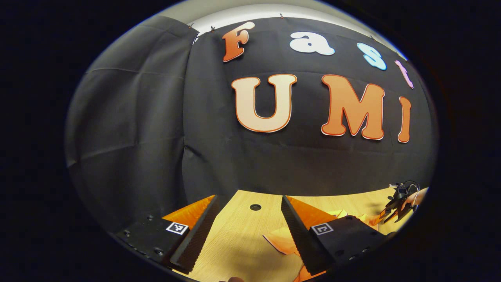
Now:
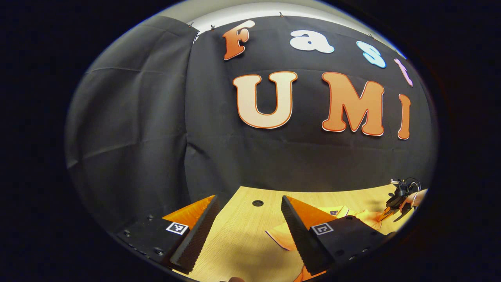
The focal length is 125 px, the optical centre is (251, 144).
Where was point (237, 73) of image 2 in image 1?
[236, 75]
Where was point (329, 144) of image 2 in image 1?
[328, 148]
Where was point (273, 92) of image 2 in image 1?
[272, 95]
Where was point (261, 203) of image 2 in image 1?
[259, 207]
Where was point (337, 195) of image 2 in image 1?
[336, 199]
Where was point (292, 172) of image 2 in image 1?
[291, 176]
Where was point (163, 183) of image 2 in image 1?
[161, 185]
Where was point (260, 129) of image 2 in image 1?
[259, 133]
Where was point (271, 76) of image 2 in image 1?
[270, 79]
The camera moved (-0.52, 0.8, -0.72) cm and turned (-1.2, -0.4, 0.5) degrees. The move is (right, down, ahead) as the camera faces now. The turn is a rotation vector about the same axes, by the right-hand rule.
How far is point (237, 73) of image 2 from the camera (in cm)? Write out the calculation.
In image 1: (236, 75)
Lens distortion: too large to triangulate
Depth by eye ≈ 60.6 cm
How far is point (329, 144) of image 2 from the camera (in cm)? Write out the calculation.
In image 1: (328, 148)
Lens distortion: too large to triangulate
Depth by eye ≈ 52.5 cm
